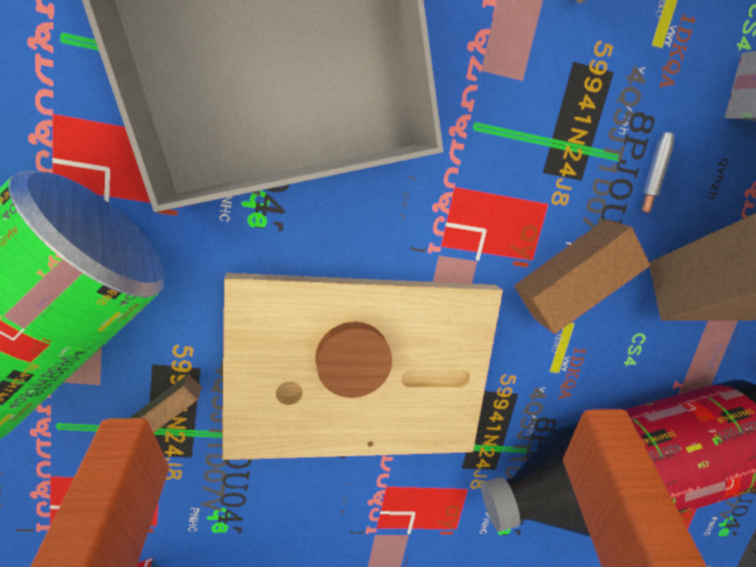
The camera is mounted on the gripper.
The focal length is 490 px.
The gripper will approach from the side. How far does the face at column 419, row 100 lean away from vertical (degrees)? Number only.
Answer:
0
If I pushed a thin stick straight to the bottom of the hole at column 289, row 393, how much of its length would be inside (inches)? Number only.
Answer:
0.4
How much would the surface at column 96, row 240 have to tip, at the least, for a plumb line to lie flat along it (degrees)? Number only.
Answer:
0
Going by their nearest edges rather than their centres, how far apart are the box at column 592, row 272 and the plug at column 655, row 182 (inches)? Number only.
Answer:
0.8
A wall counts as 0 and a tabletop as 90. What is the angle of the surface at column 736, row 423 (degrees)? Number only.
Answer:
34
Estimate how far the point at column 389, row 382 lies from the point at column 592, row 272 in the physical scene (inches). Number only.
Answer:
5.4
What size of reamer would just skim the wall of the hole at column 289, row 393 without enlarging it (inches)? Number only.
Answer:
0.6
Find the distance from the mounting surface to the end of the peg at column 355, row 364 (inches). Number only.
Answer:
0.4
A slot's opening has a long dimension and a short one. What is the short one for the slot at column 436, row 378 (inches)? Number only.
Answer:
0.5
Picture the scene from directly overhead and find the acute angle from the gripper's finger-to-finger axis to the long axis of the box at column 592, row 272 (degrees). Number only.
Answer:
35
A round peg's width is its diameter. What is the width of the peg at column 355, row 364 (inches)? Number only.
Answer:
1.7
